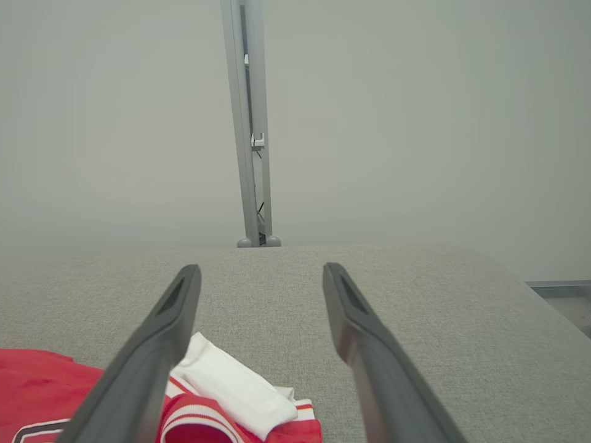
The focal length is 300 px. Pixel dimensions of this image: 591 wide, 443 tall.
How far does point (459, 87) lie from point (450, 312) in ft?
1.739

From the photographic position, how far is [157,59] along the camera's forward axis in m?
0.617

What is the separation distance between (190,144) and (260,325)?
0.513 m

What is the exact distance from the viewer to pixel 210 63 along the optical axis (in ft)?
2.072

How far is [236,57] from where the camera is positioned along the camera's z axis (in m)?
0.636

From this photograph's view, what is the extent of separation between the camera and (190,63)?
627 millimetres

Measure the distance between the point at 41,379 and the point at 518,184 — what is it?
0.946m

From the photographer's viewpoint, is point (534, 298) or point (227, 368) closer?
point (227, 368)

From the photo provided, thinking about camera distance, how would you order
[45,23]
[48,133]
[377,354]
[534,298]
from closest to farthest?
1. [377,354]
2. [534,298]
3. [45,23]
4. [48,133]

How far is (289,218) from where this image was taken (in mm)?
790

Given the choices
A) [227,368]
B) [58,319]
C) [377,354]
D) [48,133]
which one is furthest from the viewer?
[48,133]

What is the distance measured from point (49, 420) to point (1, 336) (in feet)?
0.653

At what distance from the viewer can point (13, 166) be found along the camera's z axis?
65.8 cm

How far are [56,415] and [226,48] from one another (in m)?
0.659

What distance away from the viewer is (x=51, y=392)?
19.3 centimetres

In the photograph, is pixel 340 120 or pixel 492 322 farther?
pixel 340 120

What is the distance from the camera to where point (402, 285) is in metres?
0.397

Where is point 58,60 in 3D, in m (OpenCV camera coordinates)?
(-0.495, -0.340, 0.593)

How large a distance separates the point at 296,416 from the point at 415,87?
680 millimetres

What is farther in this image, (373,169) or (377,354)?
(373,169)

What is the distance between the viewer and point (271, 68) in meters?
0.649

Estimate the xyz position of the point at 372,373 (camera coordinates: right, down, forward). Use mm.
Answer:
(17, 35, 69)

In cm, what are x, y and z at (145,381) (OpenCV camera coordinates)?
(-3.2, 3.4, 5.9)
